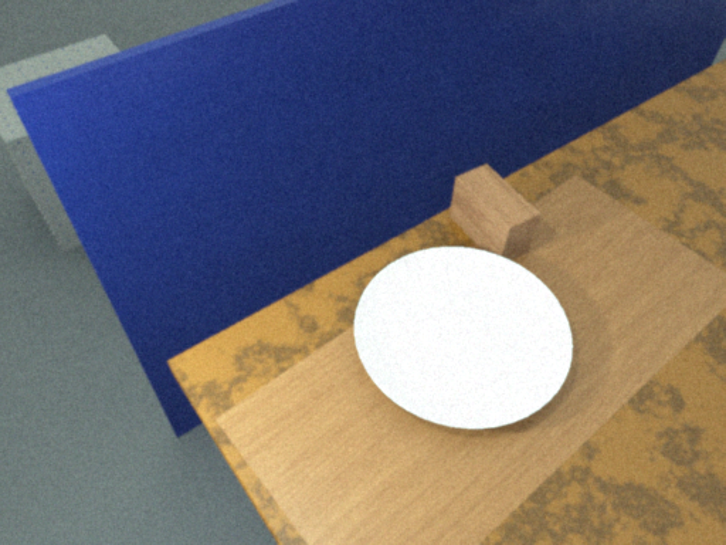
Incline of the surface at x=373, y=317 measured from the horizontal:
24°
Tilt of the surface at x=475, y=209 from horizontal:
89°
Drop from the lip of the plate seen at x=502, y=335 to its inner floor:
24 millimeters
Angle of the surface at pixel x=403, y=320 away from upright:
89°
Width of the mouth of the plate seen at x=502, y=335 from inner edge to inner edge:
259 millimeters
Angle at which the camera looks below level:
51°
